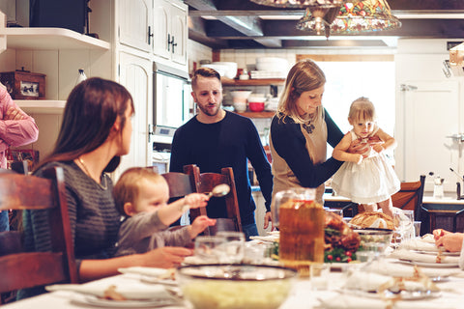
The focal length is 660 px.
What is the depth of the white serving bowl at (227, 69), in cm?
777.7
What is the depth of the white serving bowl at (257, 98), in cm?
790.6
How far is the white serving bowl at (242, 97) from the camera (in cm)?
795.7
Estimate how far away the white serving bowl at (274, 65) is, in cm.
798.4
